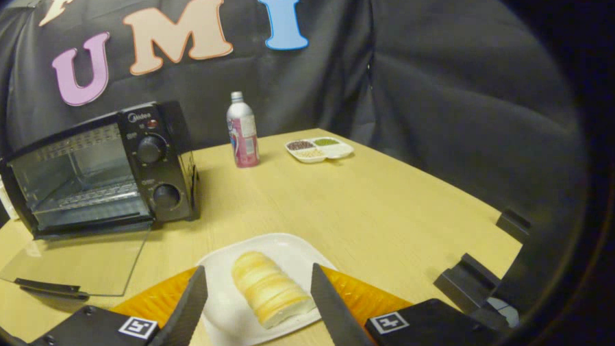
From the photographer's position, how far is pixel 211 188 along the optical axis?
430mm

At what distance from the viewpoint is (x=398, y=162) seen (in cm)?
51.8

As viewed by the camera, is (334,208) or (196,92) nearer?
(334,208)

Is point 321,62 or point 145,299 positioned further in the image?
point 321,62

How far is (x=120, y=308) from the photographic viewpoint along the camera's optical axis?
0.181 feet

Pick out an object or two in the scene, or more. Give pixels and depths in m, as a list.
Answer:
- white divided dish [319,149]: 0.569 m
- black toaster oven [106,166]: 0.366 m
- pale bread roll [270,288]: 0.163 m
- white plate [230,316]: 0.156 m

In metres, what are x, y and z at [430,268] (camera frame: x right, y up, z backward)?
(0.150, -0.120, -0.209)

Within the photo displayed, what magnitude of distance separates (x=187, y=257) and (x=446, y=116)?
0.835m

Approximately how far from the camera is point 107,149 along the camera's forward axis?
35.2 cm

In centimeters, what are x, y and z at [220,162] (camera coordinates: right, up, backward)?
(-23.3, 3.6, -57.6)

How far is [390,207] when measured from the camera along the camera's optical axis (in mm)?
336

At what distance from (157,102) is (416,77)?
0.811 meters

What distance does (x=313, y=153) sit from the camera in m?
0.542

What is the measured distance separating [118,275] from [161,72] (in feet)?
2.341

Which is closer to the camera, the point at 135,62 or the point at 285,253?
the point at 285,253

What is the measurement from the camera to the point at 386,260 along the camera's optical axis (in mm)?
231

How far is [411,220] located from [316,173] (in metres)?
0.237

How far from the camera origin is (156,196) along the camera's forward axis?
25.0cm
